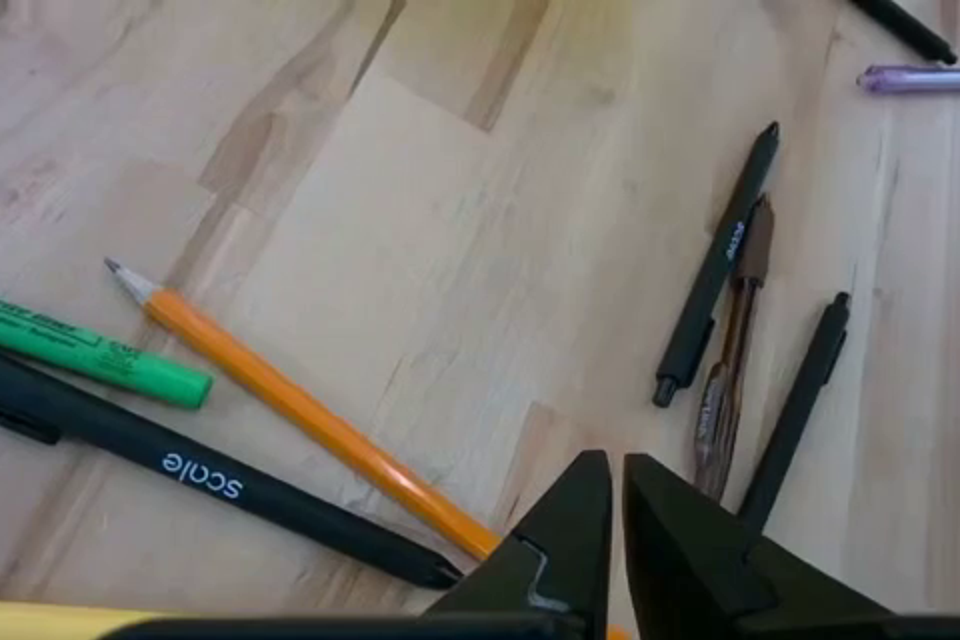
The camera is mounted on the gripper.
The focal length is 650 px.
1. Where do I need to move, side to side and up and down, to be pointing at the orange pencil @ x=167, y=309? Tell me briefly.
Correction is 10.6cm left and 1.5cm up.
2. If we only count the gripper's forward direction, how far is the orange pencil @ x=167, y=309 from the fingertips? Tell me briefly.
5.7cm.
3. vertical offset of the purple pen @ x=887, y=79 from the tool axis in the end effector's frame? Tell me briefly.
Just 8.2cm up.
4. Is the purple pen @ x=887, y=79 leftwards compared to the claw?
no
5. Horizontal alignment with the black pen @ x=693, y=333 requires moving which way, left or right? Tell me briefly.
From what I can see, right.
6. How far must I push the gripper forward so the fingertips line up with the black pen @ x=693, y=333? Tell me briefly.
Still 12.1cm.
